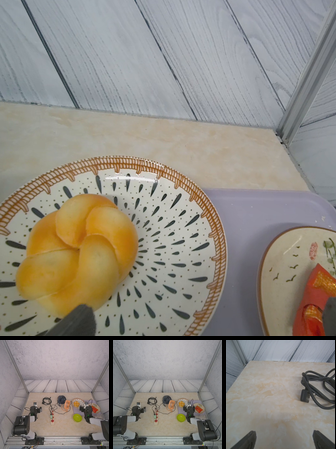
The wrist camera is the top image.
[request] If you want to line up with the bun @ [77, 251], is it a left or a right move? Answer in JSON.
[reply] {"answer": "left"}
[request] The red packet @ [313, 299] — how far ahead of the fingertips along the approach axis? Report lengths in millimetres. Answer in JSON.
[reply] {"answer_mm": 70}
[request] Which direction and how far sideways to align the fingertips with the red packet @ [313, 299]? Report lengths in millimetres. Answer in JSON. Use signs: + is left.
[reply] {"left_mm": -103}
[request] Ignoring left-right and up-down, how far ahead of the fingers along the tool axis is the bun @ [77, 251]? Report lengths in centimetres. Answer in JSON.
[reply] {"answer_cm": 6.8}
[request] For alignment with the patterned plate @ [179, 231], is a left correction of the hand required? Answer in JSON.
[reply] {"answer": true}
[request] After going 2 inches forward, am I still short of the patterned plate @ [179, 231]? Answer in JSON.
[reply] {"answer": true}
